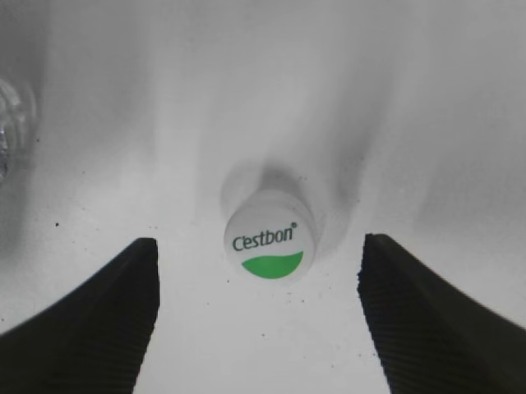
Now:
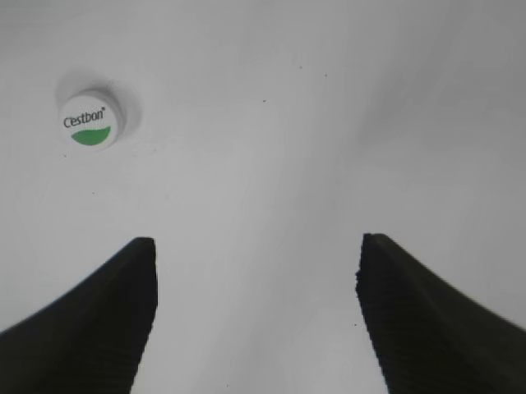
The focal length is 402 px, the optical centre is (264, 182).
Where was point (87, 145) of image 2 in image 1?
[265, 278]
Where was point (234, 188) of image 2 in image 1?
hidden
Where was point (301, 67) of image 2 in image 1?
out of view
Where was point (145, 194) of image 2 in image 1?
[341, 345]
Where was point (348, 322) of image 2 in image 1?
out of view
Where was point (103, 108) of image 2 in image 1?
[293, 225]
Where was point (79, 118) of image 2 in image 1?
[256, 238]
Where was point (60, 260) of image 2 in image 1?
out of view
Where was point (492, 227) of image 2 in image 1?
out of view
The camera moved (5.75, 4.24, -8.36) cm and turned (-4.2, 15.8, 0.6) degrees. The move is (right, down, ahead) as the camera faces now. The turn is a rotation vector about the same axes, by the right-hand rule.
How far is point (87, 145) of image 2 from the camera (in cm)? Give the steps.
In image 1: (265, 278)
Lens distortion: small
Without the rotation = (265, 278) rotated by (4.2, -15.8, -0.6) degrees = (153, 251)
Shift in y = 251 - 145 = 106 px
Pixels from centre = 251 - 182 = 69 px
Depth = (focal length * move down - pixels from centre * move ahead) / shift = (402 * 4.24 - 69 * (-8.36)) / 106 = (1704.48 - (-576.84)) / 106 = 2281.32 / 106 = 21.5 cm
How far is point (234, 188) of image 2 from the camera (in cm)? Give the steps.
In image 1: hidden, so can't triangulate
Depth ≈ 24.2 cm
